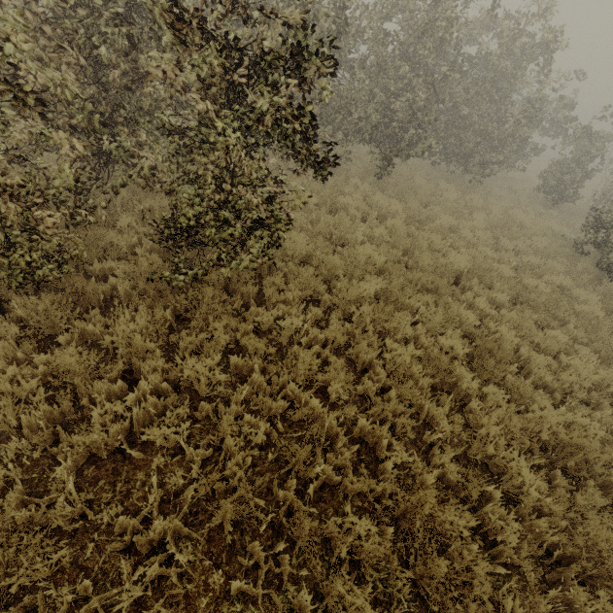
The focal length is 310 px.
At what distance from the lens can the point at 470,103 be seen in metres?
12.8

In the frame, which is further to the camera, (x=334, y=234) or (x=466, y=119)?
(x=466, y=119)

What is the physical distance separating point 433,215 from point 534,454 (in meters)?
7.95

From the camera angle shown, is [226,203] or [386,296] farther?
[386,296]

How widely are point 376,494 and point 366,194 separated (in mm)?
9338

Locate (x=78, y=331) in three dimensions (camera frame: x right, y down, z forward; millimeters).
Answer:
(-2940, 327, 4017)

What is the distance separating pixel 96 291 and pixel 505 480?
6274mm

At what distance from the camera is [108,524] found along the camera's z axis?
9.38 ft

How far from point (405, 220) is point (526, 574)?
8.62 m

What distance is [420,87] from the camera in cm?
982

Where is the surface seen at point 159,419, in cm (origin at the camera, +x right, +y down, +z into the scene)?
(-159, 122, 336)

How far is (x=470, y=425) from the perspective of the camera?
465cm

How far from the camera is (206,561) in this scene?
2828 mm

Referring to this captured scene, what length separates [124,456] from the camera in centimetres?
330

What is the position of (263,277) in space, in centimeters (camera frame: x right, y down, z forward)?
(-85, -58, 621)

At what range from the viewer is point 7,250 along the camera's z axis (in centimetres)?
332

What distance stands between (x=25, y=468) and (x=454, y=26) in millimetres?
13062

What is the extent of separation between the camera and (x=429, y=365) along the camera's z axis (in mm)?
5215

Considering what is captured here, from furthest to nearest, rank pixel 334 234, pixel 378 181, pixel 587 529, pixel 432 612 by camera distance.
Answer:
pixel 378 181, pixel 334 234, pixel 587 529, pixel 432 612

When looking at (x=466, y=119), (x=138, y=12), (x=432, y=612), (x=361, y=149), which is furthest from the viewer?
(x=361, y=149)

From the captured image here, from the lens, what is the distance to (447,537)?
11.1 ft

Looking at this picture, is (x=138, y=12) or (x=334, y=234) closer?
(x=138, y=12)

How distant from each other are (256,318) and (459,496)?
3.58 meters
